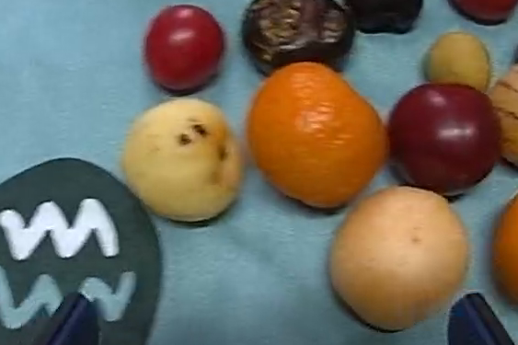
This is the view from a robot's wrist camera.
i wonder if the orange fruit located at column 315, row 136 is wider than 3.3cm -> yes
